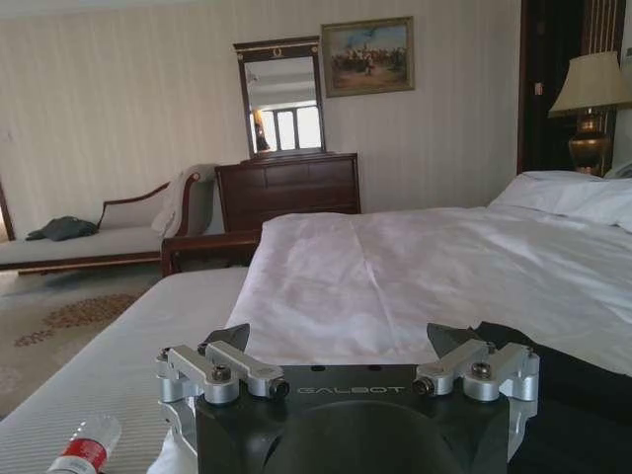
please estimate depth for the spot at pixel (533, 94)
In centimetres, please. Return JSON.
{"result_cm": 321.3}
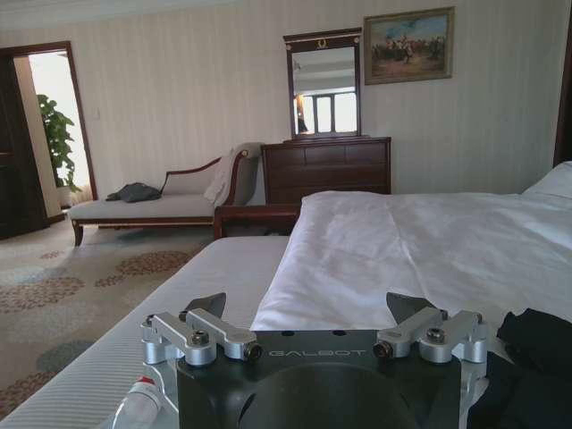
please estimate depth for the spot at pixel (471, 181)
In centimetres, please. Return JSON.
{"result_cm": 332.2}
